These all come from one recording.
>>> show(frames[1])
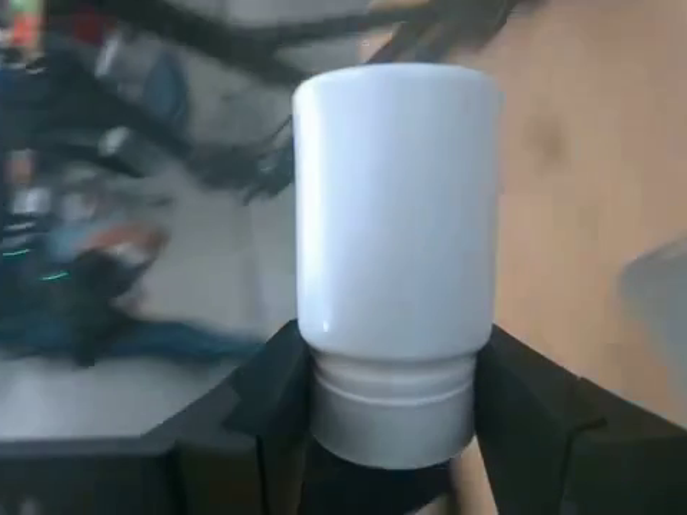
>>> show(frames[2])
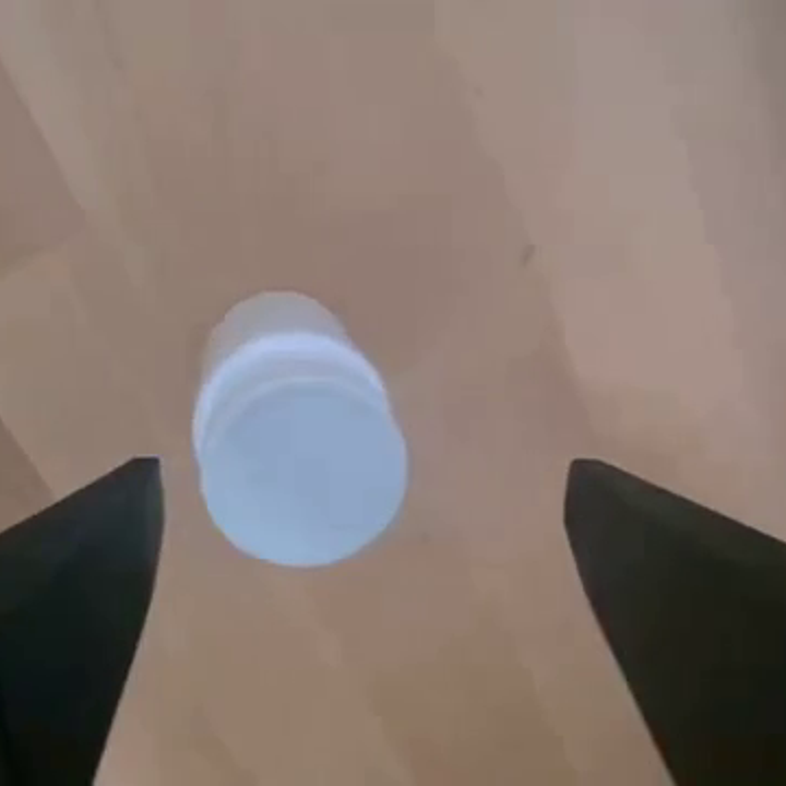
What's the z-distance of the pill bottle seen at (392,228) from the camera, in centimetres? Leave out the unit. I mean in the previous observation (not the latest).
7.4

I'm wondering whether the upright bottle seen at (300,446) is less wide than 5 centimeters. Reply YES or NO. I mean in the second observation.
YES

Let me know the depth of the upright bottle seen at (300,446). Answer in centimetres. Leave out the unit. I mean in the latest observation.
12.0

